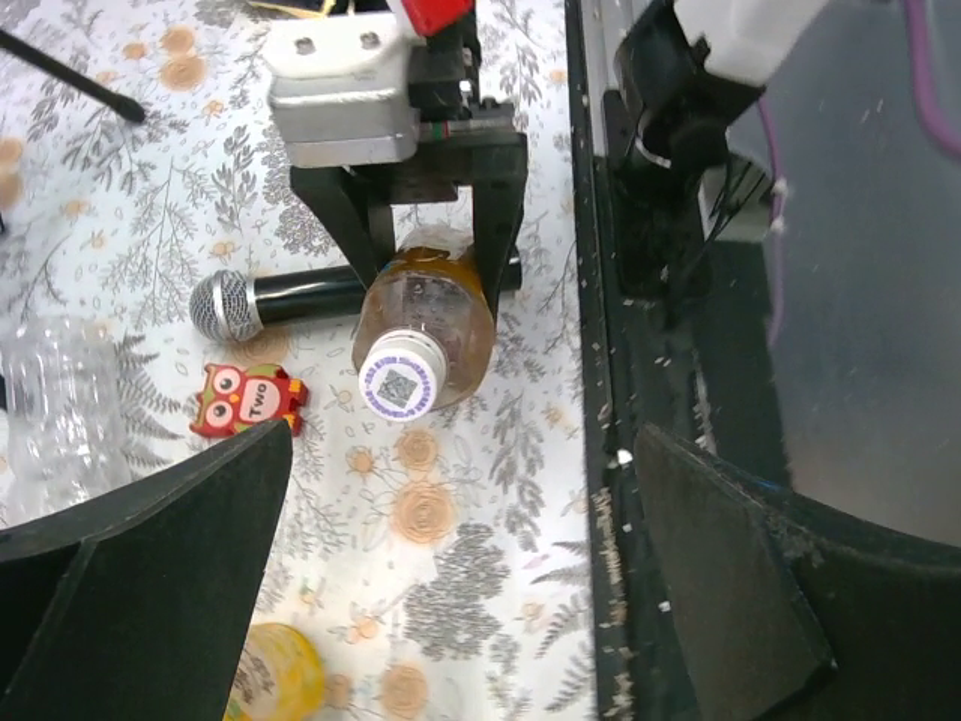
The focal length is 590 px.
Which is horizontally closer to the image's left edge, the owl block at (237, 398) or the bottle at (425, 331)?
[a] the bottle
[b] the owl block
b
Which direction, left or right as seen by the camera, moves the owl block at (237, 398) horizontally farther from the bottle at (425, 331)?
[a] right
[b] left
b
If the cap at (401, 379) were moved halfway toward the microphone, would it then be right of the microphone in the camera's view?
[a] no
[b] yes
b
Which side of the frame, right or left, would you cut away to lose the cap at (401, 379) while keeping the microphone?
[a] left
[b] right
b
